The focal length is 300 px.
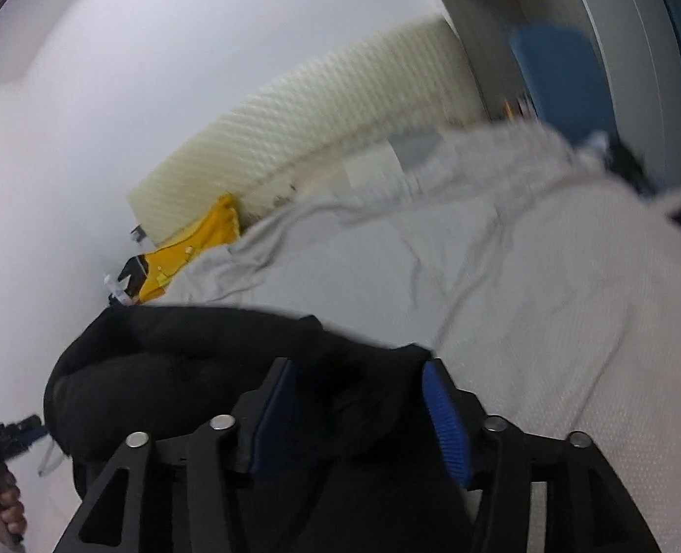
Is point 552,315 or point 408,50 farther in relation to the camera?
point 408,50

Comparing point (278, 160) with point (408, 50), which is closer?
point (408, 50)

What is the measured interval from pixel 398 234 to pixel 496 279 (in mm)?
259

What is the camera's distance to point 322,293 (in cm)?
58.6

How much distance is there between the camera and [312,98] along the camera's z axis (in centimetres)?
104.5

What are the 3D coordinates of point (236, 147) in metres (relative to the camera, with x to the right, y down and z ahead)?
(-0.452, -0.556, 1.159)

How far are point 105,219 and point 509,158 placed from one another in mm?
2045

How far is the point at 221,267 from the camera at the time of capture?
2.664 ft

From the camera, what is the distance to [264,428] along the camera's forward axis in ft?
0.25

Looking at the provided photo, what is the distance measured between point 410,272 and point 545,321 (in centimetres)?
25.6

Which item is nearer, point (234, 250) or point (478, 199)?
point (478, 199)

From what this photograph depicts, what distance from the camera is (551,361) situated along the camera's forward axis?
245mm

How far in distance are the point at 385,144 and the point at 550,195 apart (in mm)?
605

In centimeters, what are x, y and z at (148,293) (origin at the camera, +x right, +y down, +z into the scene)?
(-87.0, 6.9, 116.6)

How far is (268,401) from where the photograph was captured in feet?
0.28

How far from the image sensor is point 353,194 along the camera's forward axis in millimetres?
775

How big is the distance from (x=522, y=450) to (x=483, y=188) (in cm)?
63.0

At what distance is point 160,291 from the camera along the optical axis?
1147mm

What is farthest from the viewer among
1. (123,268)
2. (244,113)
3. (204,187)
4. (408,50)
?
(123,268)

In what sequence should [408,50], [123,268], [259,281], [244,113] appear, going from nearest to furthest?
[259,281] < [408,50] < [244,113] < [123,268]

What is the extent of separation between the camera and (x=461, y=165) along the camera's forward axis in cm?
67.3

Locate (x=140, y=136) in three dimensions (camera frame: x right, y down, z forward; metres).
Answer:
(-1.032, -0.721, 1.166)

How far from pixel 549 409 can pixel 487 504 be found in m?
0.24
